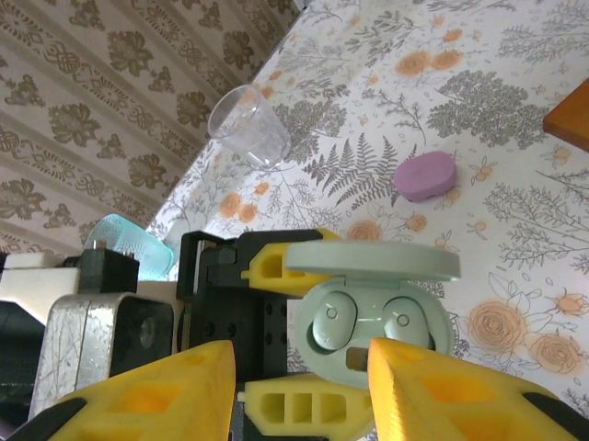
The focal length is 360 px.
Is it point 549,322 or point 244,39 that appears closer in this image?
point 549,322

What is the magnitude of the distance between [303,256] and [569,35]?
1.364ft

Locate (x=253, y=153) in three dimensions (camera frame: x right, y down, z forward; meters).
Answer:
(-0.058, -0.088, 0.476)

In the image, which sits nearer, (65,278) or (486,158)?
(65,278)

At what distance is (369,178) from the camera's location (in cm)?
41.1

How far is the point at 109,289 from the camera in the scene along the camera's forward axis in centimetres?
12.1

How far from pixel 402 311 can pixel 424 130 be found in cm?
32.1

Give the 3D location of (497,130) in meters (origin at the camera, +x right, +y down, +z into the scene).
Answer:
(0.200, -0.090, 0.355)

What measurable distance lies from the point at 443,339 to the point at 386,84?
40.3 centimetres

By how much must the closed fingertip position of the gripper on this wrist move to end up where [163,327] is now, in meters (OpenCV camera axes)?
(-0.049, 0.003, 0.036)

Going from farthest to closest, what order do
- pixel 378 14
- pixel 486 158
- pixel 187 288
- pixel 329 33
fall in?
pixel 329 33 > pixel 378 14 > pixel 486 158 > pixel 187 288

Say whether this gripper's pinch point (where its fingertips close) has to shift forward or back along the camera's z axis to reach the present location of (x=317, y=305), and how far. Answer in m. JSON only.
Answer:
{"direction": "forward", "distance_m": 0.046}

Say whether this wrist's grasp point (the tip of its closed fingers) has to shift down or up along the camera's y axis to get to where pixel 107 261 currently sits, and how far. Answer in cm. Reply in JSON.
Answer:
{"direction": "up", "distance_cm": 2.2}

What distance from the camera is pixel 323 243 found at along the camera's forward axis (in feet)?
0.368

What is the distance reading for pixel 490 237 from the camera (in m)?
0.316

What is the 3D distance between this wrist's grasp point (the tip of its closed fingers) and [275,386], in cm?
5.8

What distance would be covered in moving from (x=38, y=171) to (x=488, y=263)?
61.2 centimetres

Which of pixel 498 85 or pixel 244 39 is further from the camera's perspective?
pixel 244 39

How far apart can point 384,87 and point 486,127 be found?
5.77 inches

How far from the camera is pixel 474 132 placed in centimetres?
36.7

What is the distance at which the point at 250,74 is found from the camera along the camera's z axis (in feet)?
2.328

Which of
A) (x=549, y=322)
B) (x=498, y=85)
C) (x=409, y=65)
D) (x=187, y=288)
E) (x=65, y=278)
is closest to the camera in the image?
(x=65, y=278)

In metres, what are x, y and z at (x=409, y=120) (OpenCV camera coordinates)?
(0.130, -0.116, 0.417)

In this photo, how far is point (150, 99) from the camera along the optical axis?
1.986 feet

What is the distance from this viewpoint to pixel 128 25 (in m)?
0.542

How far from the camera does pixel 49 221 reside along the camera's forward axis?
57.3 centimetres

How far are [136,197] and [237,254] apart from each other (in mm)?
561
